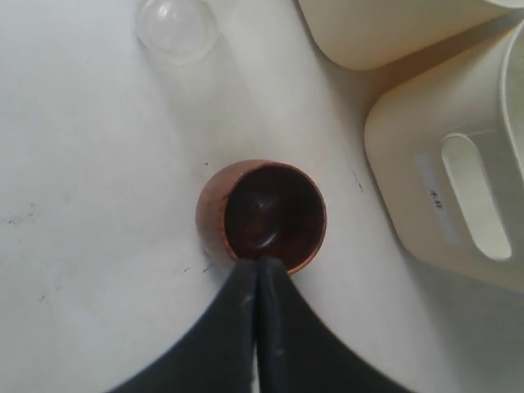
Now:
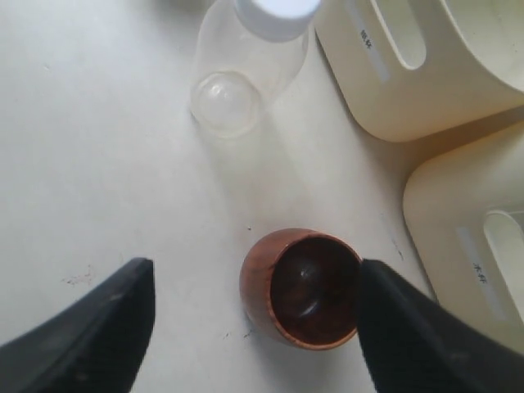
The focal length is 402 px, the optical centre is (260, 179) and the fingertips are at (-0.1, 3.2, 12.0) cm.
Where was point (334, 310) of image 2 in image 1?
[292, 240]
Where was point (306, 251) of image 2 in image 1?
[263, 182]
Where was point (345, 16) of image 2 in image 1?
out of view
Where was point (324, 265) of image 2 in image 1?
[282, 195]
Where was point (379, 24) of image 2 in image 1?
out of view
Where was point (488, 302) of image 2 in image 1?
[443, 227]
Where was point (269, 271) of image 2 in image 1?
[223, 201]
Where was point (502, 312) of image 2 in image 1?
[456, 236]
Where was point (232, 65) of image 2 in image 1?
out of view
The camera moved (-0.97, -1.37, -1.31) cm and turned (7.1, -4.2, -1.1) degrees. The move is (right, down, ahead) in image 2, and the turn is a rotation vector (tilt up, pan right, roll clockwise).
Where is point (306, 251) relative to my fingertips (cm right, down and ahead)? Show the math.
Match in image 1: (263, 182)
Lens distortion: small
Corrected for the turn = (263, 182) rotated by (-7.1, 4.2, 1.1) degrees = (292, 233)
Disparity in y = 233 - 251 = -18 px
Pixels from centre = 233 - 179 = 54 px
Depth = (focal length × move down - pixels from centre × move ahead) / disparity = (402 × (-1.37) - 54 × (-1.31)) / (-18) = (-550.74 - (-70.74)) / (-18) = -480 / (-18) = 26.7 cm
Right of the camera = (x - centre x) × depth / focal length = (306 - 260) × 26.7 / 402 = 3.1 cm
Down from the camera = (y - centre y) × depth / focal length = (251 - 179) × 26.7 / 402 = 4.8 cm
From the fingertips = (right, down, depth) - fingertips = (3.1, 4.8, 26.7) - (-0.1, 3.2, 12.0) = (3.2, 1.6, 14.7) cm
Between the fingers? no
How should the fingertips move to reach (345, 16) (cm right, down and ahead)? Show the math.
Match in image 1: out of view, so can't triangulate
Depth by eye ≈ 29.6 cm
Right of the camera = (x - centre x) × depth / focal length = (345 - 260) × 29.6 / 402 = 6.3 cm
Down from the camera = (y - centre y) × depth / focal length = (16 - 179) × 29.6 / 402 = -12.0 cm
From the fingertips = (right, down, depth) - fingertips = (6.3, -12.0, 29.6) - (-0.1, 3.2, 12.0) = (6.4, -15.2, 17.6) cm
Between the fingers? no
